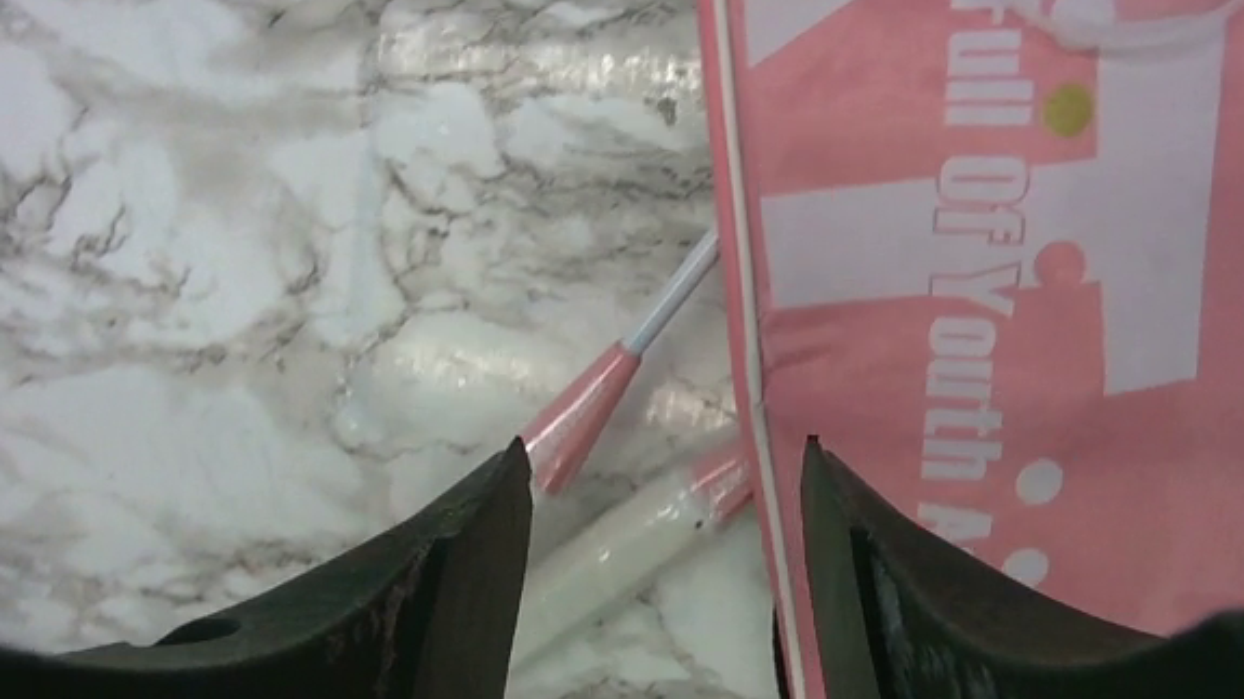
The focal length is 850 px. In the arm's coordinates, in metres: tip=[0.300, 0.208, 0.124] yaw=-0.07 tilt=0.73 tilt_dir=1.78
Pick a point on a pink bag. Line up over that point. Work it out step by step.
Pink bag: at (1046, 91)
Where the gripper would land: (738, 393)
Gap right in the picture: about 0.069 m
Gap up in the picture: about 0.070 m
Picture right, in the arm's axes = (cos(yaw), sin(yaw)) = (cos(-0.07), sin(-0.07)) = (0.998, -0.070)
Picture up, in the arm's axes = (-sin(yaw), cos(yaw)) = (0.070, 0.998)
Move = gap right * picture right + gap up * picture up = 0.069 * (0.998, -0.070) + 0.070 * (0.070, 0.998) = (0.074, 0.065) m
Target = tip + move = (0.300, 0.208) + (0.074, 0.065) = (0.374, 0.273) m
Distance to move = sqrt(0.074^2 + 0.065^2) = 0.098 m
Lined up before the move (within 0.02 m)? 0.098 >= 0.02, so no
